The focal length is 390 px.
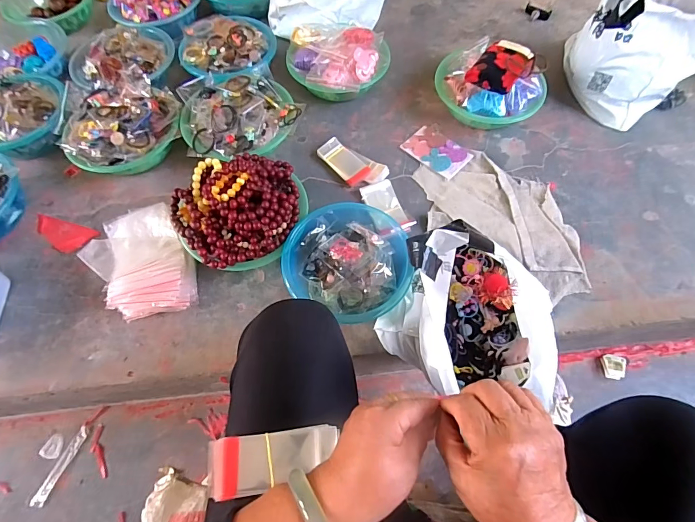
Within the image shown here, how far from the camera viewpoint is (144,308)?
0.686 metres

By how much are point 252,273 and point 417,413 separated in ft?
1.662

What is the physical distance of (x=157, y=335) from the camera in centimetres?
69.7

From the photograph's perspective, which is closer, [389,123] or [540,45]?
[389,123]

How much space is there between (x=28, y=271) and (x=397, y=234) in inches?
29.00

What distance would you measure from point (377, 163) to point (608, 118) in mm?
561

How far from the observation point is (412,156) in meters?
0.862

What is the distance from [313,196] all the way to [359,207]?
4.89 inches

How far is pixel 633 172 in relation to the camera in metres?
0.855

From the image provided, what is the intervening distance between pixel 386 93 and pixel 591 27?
0.456 metres

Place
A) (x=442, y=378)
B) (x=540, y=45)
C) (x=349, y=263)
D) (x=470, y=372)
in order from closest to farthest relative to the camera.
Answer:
(x=442, y=378) → (x=470, y=372) → (x=349, y=263) → (x=540, y=45)

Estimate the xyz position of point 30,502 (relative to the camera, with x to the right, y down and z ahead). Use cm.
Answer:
(-62.0, 47.2, 75.4)

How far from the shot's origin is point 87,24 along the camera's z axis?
110.1 cm

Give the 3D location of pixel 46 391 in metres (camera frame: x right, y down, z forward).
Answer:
(-0.520, 0.225, 0.667)

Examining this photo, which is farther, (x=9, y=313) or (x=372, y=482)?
(x=9, y=313)

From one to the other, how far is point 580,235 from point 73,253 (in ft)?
3.309

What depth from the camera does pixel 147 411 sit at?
0.818 metres

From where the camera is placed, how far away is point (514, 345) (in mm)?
612

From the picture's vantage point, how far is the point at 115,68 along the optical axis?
875 millimetres

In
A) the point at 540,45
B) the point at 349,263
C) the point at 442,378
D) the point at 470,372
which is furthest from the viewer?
the point at 540,45

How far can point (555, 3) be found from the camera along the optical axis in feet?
3.766

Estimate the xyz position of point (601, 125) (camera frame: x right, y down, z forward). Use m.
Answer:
(0.605, -0.322, 0.916)

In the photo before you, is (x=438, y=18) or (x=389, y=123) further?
(x=438, y=18)
